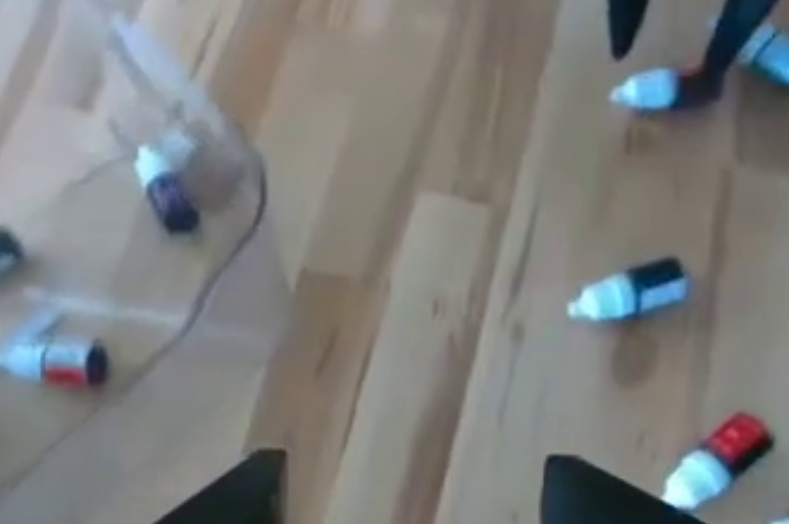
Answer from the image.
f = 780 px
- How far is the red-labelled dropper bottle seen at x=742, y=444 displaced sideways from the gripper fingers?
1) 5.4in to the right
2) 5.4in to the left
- 1
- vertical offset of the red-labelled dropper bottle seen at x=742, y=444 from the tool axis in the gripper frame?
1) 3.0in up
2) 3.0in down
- 2
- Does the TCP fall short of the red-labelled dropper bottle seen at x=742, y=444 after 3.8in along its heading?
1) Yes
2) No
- 1
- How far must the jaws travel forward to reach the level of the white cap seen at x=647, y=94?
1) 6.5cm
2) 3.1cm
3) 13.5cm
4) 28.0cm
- 4
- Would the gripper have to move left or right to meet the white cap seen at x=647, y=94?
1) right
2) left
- 1
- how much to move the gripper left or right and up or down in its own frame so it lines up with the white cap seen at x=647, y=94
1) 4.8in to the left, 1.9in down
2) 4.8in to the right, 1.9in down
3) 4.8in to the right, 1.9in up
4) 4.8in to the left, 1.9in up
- 3
